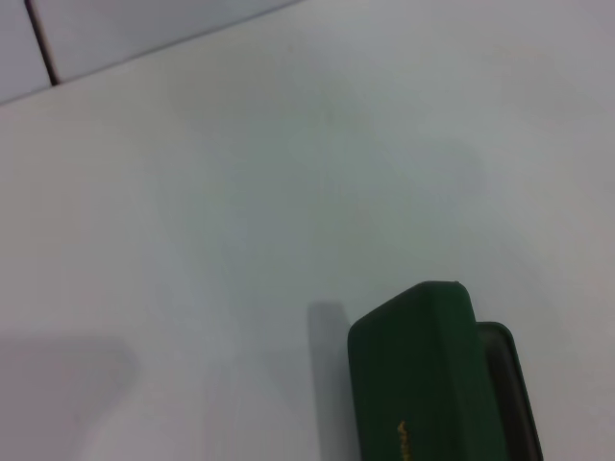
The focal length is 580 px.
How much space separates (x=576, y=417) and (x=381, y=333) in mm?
118

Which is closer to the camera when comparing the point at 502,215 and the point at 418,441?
the point at 418,441

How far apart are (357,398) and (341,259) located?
0.07m

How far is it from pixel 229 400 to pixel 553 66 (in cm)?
28.2

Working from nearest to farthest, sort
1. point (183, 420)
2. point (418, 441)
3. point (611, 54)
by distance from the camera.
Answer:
1. point (418, 441)
2. point (183, 420)
3. point (611, 54)

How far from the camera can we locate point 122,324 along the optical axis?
258 millimetres

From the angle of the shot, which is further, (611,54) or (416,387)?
(611,54)

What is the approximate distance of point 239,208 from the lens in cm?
29.1

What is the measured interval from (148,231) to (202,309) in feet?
0.15

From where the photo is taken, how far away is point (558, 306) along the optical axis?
11.74 inches

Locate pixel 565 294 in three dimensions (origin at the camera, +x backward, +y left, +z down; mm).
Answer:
(-302, -135, 31)

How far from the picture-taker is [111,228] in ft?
0.90

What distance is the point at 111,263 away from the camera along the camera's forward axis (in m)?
0.27

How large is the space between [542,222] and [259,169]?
6.09 inches

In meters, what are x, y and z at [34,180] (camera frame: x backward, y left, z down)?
(-0.278, 0.126, -0.025)

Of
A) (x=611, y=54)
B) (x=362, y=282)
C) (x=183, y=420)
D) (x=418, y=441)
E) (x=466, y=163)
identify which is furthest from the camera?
(x=611, y=54)

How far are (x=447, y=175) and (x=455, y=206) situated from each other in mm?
19

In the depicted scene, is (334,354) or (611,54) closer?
(334,354)

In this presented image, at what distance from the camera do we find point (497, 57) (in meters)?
0.36

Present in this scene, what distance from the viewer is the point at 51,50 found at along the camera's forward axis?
0.938ft

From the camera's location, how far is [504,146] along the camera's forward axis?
13.20 inches

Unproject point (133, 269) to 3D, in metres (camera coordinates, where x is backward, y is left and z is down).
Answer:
(-0.268, 0.077, 0.017)

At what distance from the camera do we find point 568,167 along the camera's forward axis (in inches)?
13.26
